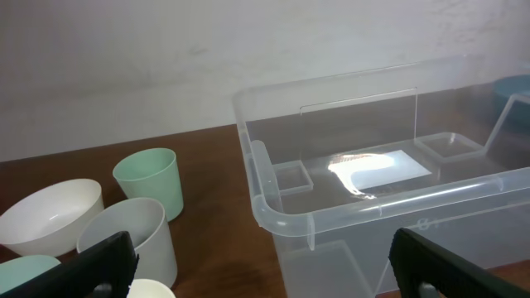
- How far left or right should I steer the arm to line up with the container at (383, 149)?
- right 8 in
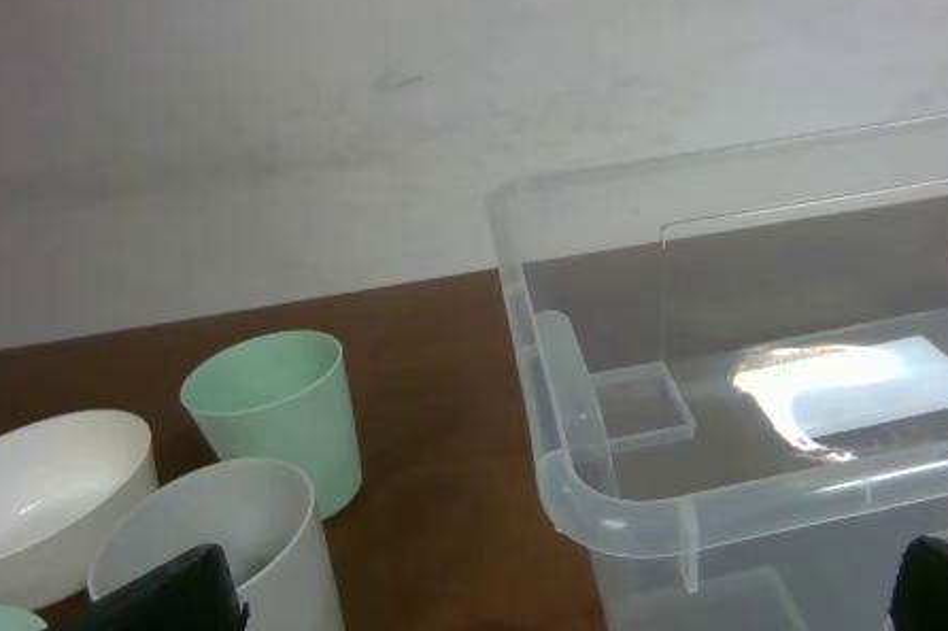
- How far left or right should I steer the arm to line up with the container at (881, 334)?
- right 8 in
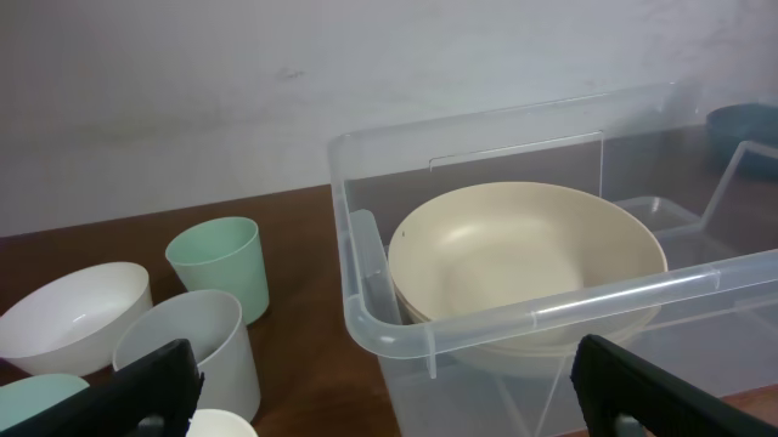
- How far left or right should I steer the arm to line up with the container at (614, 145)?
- right 10 in
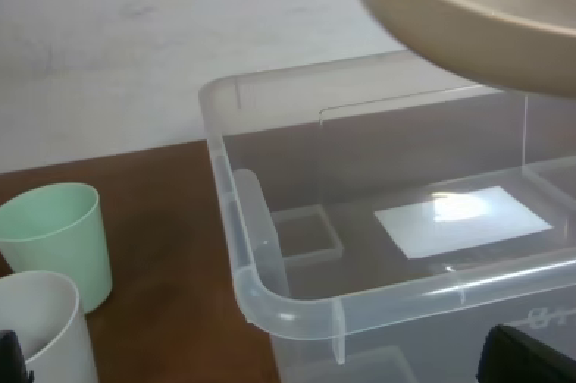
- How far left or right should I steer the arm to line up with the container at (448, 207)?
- right 7 in
